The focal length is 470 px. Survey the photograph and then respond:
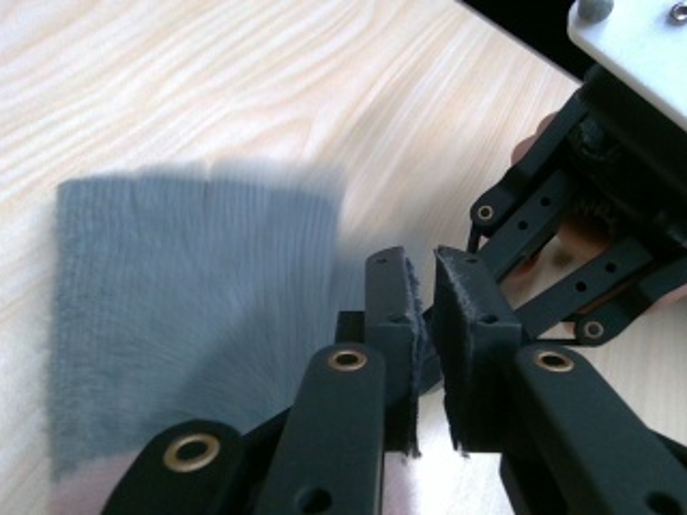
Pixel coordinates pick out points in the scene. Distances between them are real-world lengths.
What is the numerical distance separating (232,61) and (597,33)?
0.616ft

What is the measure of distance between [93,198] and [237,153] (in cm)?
6.0

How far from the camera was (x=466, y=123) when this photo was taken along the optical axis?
0.909ft

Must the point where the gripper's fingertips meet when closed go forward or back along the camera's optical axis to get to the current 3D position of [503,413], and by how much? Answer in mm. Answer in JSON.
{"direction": "back", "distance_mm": 36}

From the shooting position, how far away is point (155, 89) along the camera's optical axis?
0.216m

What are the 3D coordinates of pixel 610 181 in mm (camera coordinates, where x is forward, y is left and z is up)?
(135, -81, 23)

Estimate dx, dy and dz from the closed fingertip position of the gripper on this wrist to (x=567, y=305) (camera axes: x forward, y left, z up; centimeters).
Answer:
(2.4, -4.9, -0.7)

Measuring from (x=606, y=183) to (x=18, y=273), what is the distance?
0.187 meters

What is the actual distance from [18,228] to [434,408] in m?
0.158

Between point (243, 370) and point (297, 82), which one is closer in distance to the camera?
point (243, 370)

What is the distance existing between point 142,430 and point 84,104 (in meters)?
0.136

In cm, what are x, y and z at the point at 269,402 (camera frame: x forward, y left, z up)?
(15.7, 2.4, -4.8)

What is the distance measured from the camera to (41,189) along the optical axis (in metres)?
0.174

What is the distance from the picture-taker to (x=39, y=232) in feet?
0.543

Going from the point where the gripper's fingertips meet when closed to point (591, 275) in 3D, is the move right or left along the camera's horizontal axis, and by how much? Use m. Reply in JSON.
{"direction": "right", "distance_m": 0.056}

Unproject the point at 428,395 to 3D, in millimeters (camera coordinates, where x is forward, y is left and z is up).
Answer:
(176, -33, -53)

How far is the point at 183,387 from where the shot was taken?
0.152m

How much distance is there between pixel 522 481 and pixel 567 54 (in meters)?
0.415

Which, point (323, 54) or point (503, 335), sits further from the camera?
point (323, 54)

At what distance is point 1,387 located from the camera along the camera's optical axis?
139 mm

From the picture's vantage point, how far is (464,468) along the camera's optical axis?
16.4 cm

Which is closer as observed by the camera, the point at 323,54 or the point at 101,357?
the point at 101,357

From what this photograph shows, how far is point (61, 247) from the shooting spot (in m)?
0.165

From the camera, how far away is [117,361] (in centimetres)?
15.1

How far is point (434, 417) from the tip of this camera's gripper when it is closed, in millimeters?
80

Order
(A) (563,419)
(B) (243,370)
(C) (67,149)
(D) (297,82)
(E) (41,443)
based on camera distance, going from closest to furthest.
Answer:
1. (A) (563,419)
2. (E) (41,443)
3. (B) (243,370)
4. (C) (67,149)
5. (D) (297,82)

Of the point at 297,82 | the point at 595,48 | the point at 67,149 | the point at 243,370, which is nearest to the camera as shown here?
the point at 595,48
